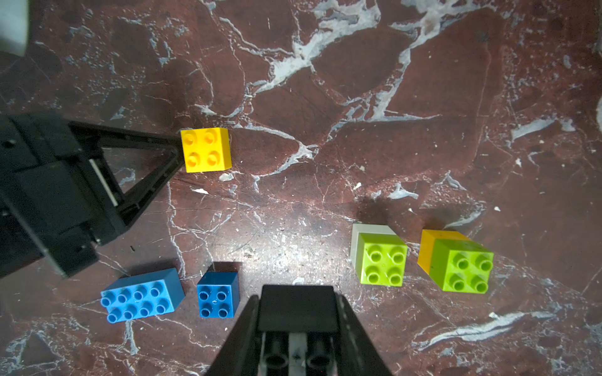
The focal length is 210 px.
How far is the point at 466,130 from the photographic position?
0.579 ft

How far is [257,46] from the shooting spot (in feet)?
0.56

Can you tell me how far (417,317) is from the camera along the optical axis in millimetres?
209

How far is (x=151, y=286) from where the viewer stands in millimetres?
194

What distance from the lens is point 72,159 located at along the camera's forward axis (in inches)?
4.36

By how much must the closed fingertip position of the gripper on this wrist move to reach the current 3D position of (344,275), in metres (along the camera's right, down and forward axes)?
(0.046, 0.031, 0.109)

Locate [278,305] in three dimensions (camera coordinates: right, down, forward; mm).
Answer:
(-7, 44, 82)

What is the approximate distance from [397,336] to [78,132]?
303mm

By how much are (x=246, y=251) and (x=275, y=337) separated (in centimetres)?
13.6

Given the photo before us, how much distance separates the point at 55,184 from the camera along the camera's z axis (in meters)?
0.10

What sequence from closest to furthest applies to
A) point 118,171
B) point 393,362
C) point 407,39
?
point 407,39
point 118,171
point 393,362

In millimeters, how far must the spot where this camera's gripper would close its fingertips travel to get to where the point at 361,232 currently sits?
98

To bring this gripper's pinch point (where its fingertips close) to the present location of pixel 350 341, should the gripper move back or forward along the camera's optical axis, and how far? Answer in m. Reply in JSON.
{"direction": "back", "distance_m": 0.028}

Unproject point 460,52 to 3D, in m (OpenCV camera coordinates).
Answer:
(0.130, -0.098, 0.167)

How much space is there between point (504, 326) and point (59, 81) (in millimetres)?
464

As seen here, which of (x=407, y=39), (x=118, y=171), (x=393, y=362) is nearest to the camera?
(x=407, y=39)

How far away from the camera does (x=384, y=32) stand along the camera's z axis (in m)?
0.17

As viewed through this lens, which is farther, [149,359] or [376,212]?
[149,359]

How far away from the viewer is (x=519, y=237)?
7.52 inches

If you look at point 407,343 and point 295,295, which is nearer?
point 295,295

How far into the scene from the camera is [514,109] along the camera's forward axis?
0.17 meters

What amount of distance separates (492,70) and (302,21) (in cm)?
15.6

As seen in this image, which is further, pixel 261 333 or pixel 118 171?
pixel 118 171

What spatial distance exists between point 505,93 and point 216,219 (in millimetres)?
266

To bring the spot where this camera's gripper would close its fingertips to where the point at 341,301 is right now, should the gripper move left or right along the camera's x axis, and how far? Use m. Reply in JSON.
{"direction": "right", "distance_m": 0.018}

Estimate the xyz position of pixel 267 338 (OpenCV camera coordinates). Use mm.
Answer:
(-10, 51, 75)

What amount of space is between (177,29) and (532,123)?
0.30 meters
